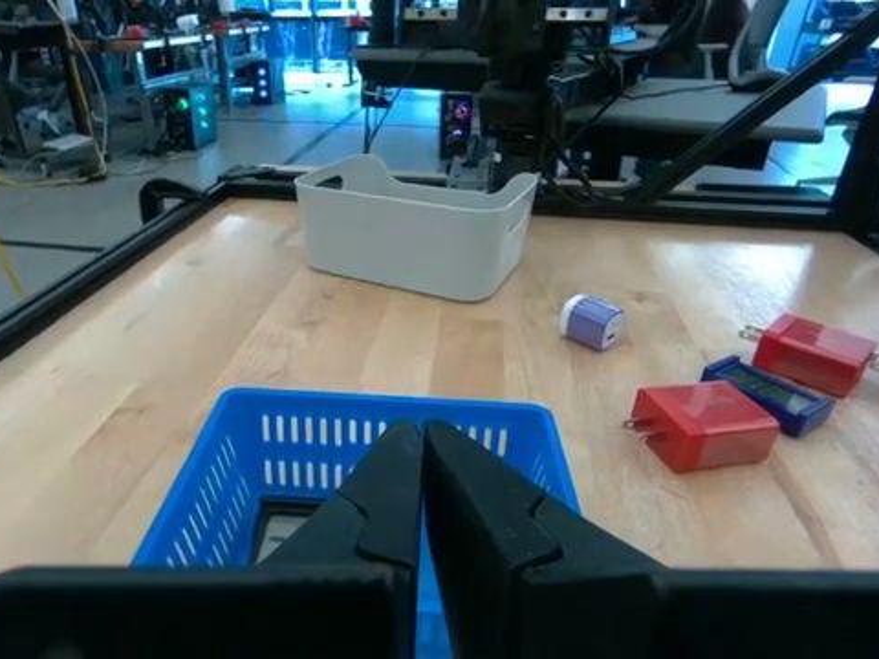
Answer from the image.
1. in the photo, does the blue slatted plastic basket @ (x=281, y=445) have to go down or up to get to the small purple charger?
up
2. Which way, left or right, should the small purple charger be dragged across the image to reach the blue slatted plastic basket @ (x=281, y=445)?
left
3. To get to the small purple charger, which way along the depth axis does the blue slatted plastic basket @ (x=281, y=445) move, closer to the camera or farther from it?
farther
